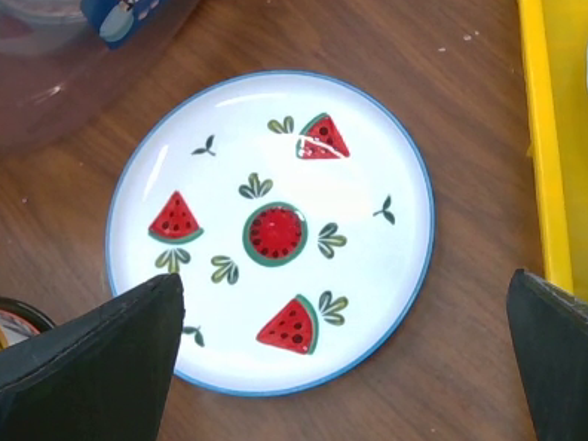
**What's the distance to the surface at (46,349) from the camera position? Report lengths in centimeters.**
9.8 cm

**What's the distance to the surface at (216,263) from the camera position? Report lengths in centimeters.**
37.3 cm

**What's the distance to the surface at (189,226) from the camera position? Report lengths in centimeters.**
38.4 cm

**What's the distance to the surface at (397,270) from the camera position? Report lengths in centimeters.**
34.2 cm

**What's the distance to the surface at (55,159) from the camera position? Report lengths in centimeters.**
43.4 cm

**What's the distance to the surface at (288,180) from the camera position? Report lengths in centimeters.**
37.9 cm

